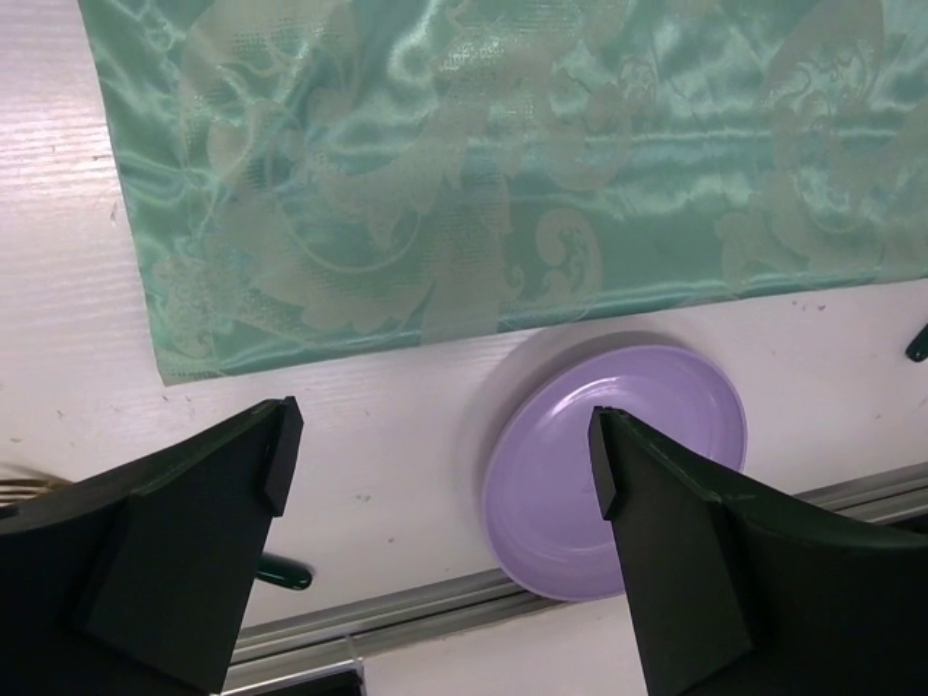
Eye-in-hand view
**Question:** How far do I need to slide sideways to line up with the purple plate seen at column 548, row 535? (in centimetres) Return JSON. Count left as positive.
**Answer:** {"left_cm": -6.6}

**Question:** Suppose you drive the end effector forward by 4.6 centimetres. Would you still come up short of the purple plate? Return JSON.
**Answer:** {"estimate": true}

